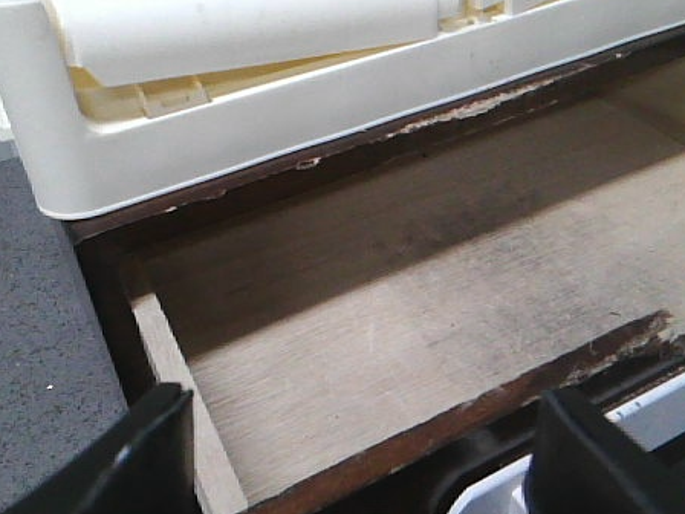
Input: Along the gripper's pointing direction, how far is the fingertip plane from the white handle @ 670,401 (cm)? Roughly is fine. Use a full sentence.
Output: The along-axis distance from the fingertips to the white handle @ 670,401 works out to 9 cm.
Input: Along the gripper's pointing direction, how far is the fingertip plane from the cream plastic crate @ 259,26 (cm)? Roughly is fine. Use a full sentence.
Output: The along-axis distance from the fingertips to the cream plastic crate @ 259,26 works out to 16 cm.
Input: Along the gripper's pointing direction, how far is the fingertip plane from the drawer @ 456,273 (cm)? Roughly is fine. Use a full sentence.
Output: The along-axis distance from the fingertips to the drawer @ 456,273 works out to 22 cm.
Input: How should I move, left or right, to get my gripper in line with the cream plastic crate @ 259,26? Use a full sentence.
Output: In the photo, the cream plastic crate @ 259,26 is found to the left of the gripper.
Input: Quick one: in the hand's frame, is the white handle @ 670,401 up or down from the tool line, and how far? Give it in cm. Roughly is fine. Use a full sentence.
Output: The up/down offset of the white handle @ 670,401 from the tool axis, in the end effector's frame, is 5 cm down.
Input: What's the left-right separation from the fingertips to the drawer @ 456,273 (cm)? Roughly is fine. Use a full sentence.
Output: To line the gripper up with the drawer @ 456,273, it needs to move 5 cm right.
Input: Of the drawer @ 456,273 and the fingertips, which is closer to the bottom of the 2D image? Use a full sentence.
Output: The fingertips are closer to the bottom edge than the drawer @ 456,273.
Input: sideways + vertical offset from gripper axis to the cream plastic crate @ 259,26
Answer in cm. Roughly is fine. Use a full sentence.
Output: In the gripper's frame, pointing the fingers straight at the cream plastic crate @ 259,26 calls for a shift of 3 cm left and 5 cm up.
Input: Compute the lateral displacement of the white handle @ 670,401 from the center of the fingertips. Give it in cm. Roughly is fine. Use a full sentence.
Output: The off-center distance of the white handle @ 670,401 from the gripper centerline is 9 cm right.
